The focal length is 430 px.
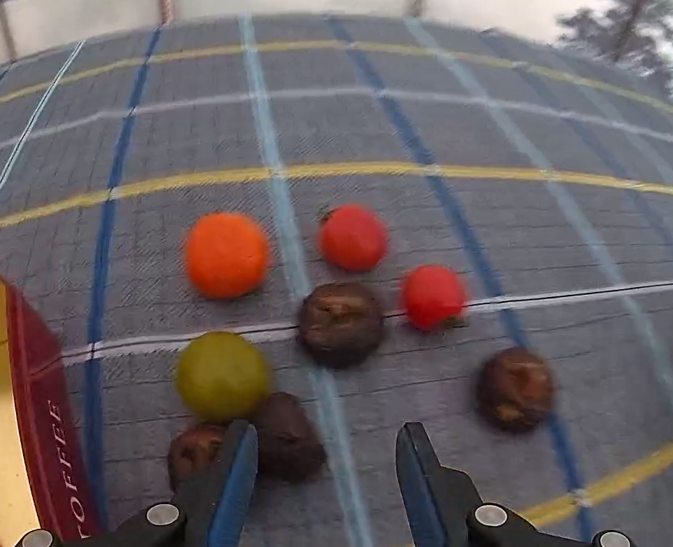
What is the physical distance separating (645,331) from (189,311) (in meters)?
0.270

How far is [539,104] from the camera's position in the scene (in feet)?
1.269

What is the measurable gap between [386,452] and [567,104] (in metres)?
0.427

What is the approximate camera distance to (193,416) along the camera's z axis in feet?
0.545

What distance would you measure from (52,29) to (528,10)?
1.042m

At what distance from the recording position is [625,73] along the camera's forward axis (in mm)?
565

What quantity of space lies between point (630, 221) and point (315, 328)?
11.02 inches

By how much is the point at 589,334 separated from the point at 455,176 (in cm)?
13.6

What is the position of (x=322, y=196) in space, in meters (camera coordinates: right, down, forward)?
(-0.008, -0.046, 0.254)

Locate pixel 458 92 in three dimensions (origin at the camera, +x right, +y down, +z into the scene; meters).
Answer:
(0.114, -0.171, 0.368)

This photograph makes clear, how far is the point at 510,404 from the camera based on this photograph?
0.165 meters

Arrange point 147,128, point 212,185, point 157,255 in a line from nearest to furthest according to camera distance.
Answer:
point 157,255
point 212,185
point 147,128

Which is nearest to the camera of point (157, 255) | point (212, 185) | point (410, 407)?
point (410, 407)

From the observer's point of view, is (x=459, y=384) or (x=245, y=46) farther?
(x=245, y=46)

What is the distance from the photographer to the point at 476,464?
0.165 m

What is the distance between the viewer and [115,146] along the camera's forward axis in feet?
0.896

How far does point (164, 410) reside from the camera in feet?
0.544

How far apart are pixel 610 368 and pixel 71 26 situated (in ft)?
3.506

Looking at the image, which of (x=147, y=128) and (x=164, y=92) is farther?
(x=164, y=92)

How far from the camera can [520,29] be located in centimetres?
78.2

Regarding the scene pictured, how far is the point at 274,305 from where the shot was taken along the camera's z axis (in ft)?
0.670

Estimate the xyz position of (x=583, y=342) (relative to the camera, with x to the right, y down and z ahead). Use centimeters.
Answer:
(13.9, 3.5, 21.0)
